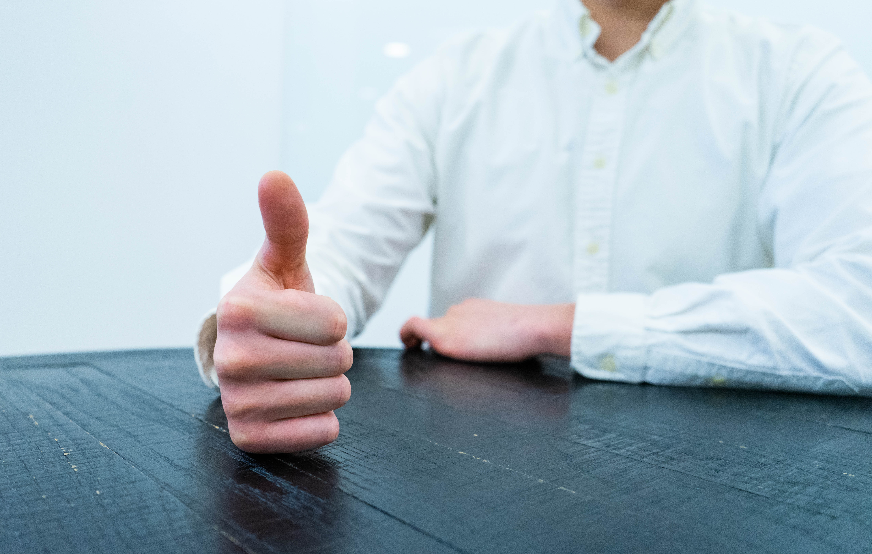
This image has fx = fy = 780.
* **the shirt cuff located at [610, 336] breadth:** 3.2 in.
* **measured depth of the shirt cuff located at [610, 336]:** 33.0 in.
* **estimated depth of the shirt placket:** 43.4 in.
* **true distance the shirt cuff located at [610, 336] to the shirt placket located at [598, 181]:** 13.1 in.
